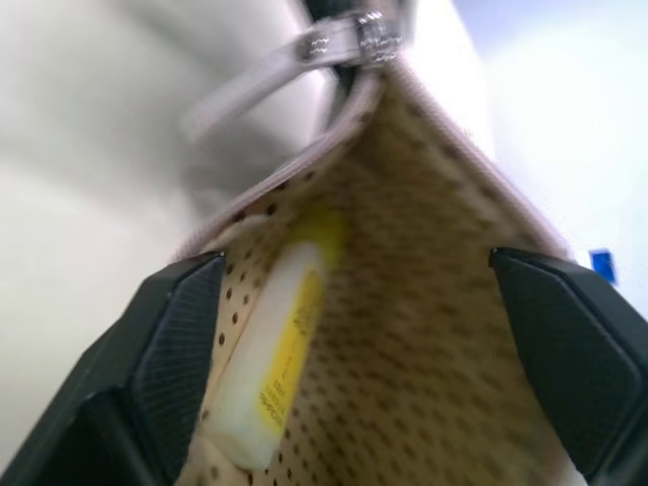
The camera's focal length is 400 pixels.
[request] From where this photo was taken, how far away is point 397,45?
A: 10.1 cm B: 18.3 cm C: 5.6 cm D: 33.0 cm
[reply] A
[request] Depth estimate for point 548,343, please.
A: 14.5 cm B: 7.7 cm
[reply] B
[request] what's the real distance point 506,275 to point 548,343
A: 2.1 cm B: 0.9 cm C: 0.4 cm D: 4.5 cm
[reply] A
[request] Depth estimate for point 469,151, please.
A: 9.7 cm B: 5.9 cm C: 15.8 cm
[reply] A
